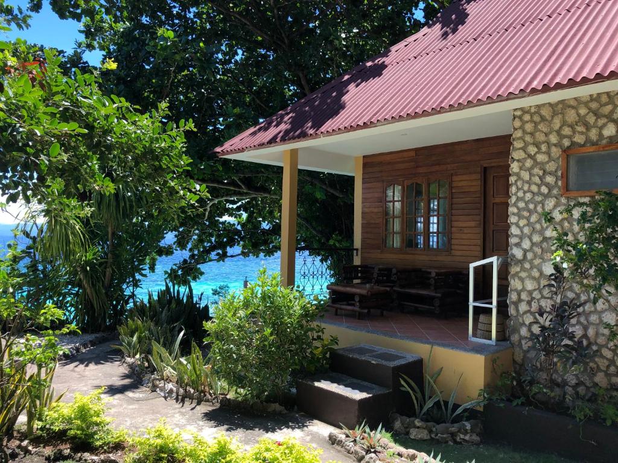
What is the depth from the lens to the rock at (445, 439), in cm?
504.7
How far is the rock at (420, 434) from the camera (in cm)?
504.3
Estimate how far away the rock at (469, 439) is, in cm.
510.2
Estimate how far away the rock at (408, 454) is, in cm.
437.1
